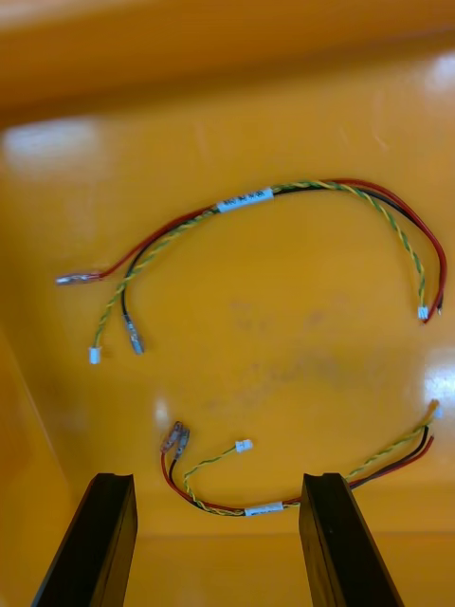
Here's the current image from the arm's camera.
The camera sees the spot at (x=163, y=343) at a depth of 192 millimeters.
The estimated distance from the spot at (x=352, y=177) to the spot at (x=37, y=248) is 146 millimeters.
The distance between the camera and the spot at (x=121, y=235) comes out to 171 millimeters.
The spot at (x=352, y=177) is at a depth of 154 millimeters.
